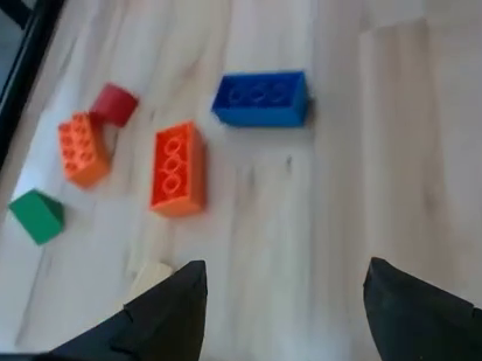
If the image is read out row by row starting from the top, is the orange-red bar reached before the blue block @ (259,98)? Format: JSON
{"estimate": "no"}
In the camera view, does sliding the orange-red bar away from the orange block @ (83,150) mean moving it left or right? Format: JSON
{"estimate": "right"}
Suppose the robot spins its wrist half a turn around the camera's viewing axis. Would the orange block @ (83,150) then appear right or left of the orange-red bar? Format: JSON
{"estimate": "right"}
In a Cartesian frame with y pointing up over the image, would subtracting the y of the orange-red bar from the y of the blue block @ (259,98) give a negative or positive number? Format: JSON
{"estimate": "positive"}
